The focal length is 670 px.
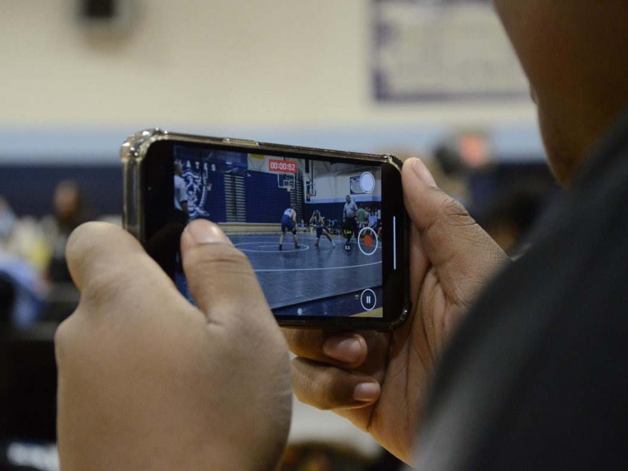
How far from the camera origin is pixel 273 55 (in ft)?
20.0

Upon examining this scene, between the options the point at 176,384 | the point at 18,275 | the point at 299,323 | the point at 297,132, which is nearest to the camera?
the point at 176,384

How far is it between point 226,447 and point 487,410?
246 millimetres

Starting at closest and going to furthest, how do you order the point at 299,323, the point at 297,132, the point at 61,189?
the point at 299,323 < the point at 61,189 < the point at 297,132

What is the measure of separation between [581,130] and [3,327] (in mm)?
2706

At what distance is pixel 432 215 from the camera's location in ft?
2.67

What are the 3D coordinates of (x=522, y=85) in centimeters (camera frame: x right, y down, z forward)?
(185, -133, 593)

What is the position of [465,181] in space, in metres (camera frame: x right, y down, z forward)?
(0.68, -0.24, 3.02)

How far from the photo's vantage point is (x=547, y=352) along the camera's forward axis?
250 millimetres

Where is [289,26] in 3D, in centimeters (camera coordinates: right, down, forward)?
(-23, -191, 608)

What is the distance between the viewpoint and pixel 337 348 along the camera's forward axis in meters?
0.82

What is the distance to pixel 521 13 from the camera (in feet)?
1.54

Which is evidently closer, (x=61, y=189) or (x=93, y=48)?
(x=61, y=189)

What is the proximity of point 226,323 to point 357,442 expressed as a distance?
142 cm

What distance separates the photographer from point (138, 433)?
0.46m

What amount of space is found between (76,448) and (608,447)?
379mm

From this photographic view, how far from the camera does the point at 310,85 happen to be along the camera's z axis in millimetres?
6118

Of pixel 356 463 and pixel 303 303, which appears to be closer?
pixel 303 303

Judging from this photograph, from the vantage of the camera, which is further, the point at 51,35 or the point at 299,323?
the point at 51,35

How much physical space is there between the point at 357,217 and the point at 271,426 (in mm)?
409

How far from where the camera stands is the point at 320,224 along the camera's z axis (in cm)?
80

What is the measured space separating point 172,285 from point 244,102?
19.0 feet

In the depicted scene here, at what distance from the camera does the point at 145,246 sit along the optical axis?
0.61 m
